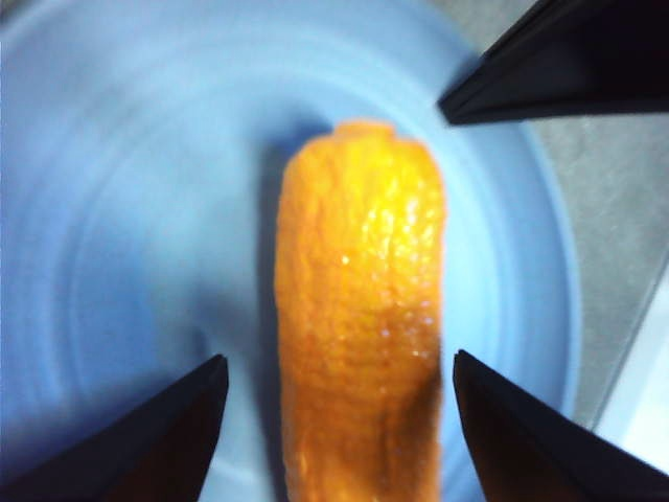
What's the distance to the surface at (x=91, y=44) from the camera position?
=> 12.3 cm
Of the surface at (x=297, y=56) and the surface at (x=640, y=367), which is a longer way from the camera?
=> the surface at (x=640, y=367)
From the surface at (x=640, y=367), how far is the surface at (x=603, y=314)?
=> 4.6 cm
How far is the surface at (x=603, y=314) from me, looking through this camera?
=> 31.3 cm
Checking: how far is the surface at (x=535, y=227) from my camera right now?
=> 24.9 cm
